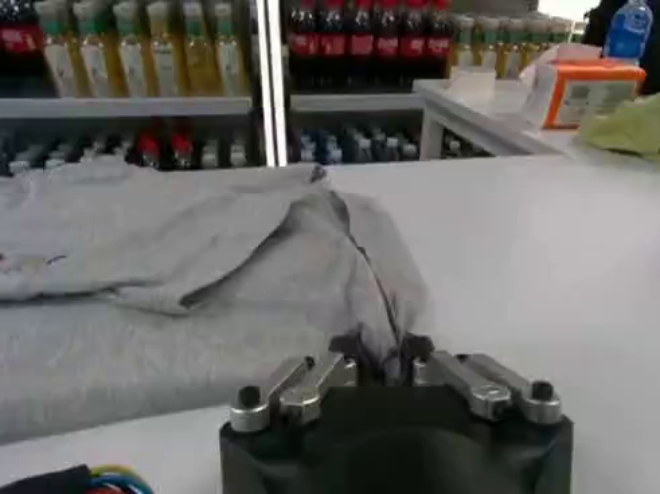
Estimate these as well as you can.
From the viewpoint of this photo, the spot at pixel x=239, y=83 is 1149 millimetres away.
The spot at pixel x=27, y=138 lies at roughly 1160 millimetres from the camera.
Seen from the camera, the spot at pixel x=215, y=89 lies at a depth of 1152 millimetres.
